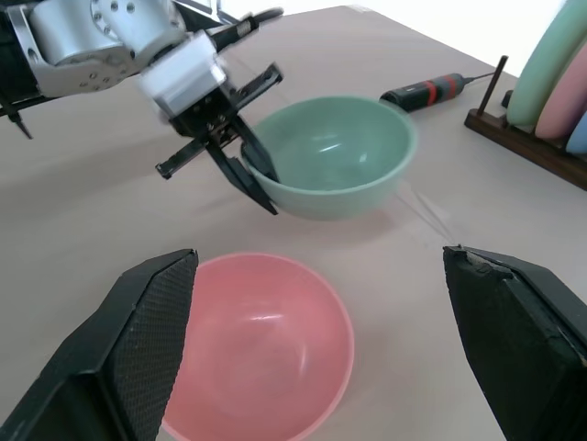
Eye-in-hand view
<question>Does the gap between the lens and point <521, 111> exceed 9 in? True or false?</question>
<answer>true</answer>
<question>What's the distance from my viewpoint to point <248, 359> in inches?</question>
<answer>10.4</answer>
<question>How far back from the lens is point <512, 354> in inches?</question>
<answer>2.7</answer>
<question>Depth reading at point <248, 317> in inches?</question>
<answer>11.1</answer>
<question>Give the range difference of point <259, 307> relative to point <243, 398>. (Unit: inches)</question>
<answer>1.6</answer>
